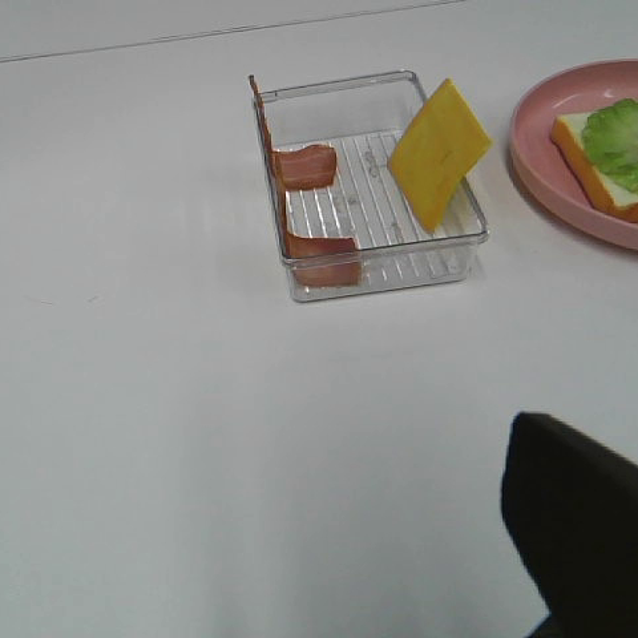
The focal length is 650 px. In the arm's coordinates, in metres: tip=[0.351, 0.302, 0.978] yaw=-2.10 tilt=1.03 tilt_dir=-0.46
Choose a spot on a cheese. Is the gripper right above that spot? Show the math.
Cheese: at (445, 140)
Going straight down, the gripper lands: below the image
Offset right in the image ≈ 0.128 m
Offset up in the image ≈ 0.319 m
Image right, in the arm's axes = (cos(yaw), sin(yaw)) = (cos(-2.10), sin(-2.10)) = (-0.505, -0.863)
Image up, in the arm's axes = (-sin(yaw), cos(yaw)) = (0.863, -0.505)
Move = offset right * image right + offset up * image up = 0.128 * (-0.505, -0.863) + 0.319 * (0.863, -0.505) = (0.211, -0.272) m
Goal = tip + move = (0.351, 0.302) + (0.211, -0.272) = (0.562, 0.030) m
Length of the move = sqrt(0.211^2 + (-0.272)^2) = 0.344 m
Lined up (within 0.02 m)? 0.344 >= 0.02, so no
